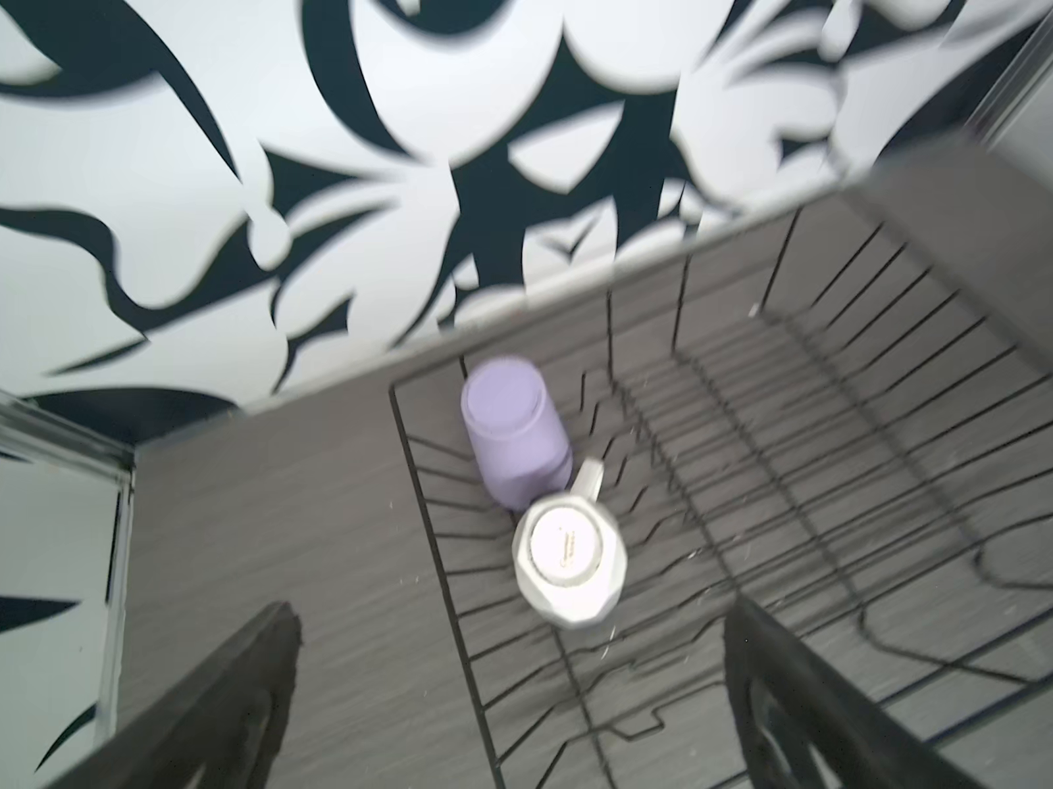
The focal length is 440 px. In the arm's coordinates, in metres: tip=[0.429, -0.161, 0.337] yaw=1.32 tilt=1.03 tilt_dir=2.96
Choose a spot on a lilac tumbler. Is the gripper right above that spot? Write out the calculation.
Lilac tumbler: at (514, 425)
Spot straight below the gripper: (552, 660)
Offset right in the image: about -0.011 m
Offset up in the image: about 0.120 m
Image right, in the arm's axes = (cos(yaw), sin(yaw)) = (cos(1.32), sin(1.32)) = (0.248, 0.969)
Image up, in the arm's axes = (-sin(yaw), cos(yaw)) = (-0.969, 0.248)
Move = offset right * image right + offset up * image up = -0.011 * (0.248, 0.969) + 0.120 * (-0.969, 0.248) = (-0.119, 0.019) m
Target = tip + move = (0.429, -0.161) + (-0.119, 0.019) = (0.310, -0.142) m
Distance to move = sqrt((-0.119)^2 + 0.019^2) = 0.121 m
Lined up (within 0.02 m)? 0.121 >= 0.02, so no
